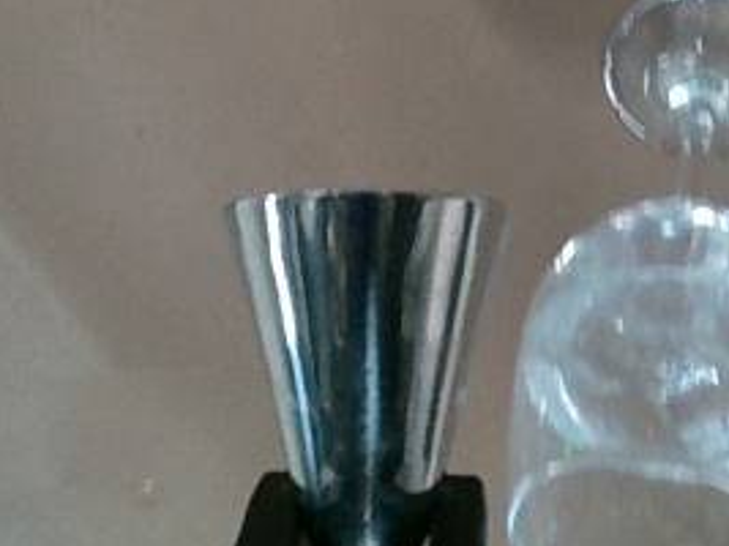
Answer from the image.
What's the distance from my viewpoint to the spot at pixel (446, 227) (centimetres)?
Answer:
I'd say 13.5 centimeters.
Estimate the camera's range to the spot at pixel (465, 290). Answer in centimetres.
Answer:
That's 14.0 centimeters.
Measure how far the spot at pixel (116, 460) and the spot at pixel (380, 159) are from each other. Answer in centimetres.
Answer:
Around 30.9 centimeters.
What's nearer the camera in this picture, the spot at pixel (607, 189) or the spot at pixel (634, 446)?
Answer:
Should be the spot at pixel (634, 446).
